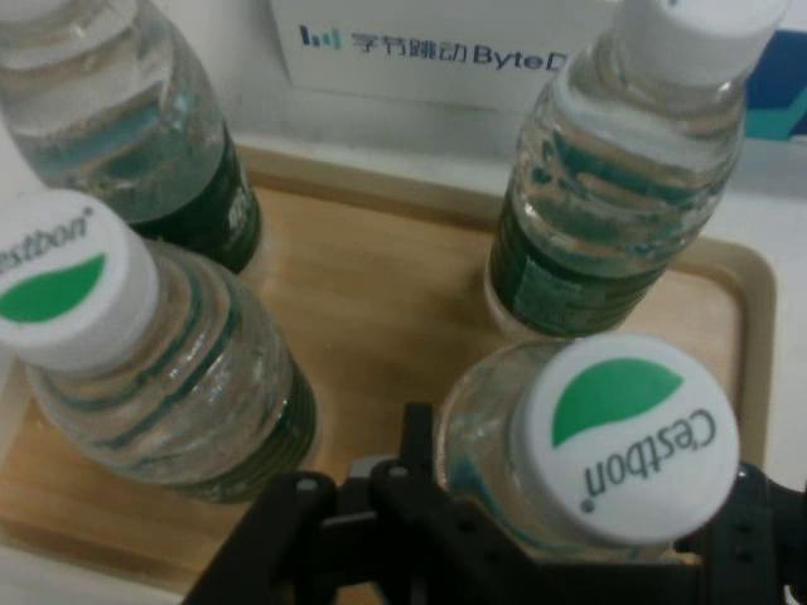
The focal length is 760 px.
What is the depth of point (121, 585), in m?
0.29
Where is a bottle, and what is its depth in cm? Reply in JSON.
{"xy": [164, 371], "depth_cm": 16.0}
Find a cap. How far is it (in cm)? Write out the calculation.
Location: (80, 284)
Edge pixels: (79, 193), (79, 371)
Size in pixels = 371 − 193 = 178 px
True size ≈ 3.3 cm
Depth = focal length × true size / size in pixels = 760 × 3.3 / 178 = 14.1 cm
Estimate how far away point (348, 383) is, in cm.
31.7
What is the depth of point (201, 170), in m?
0.24
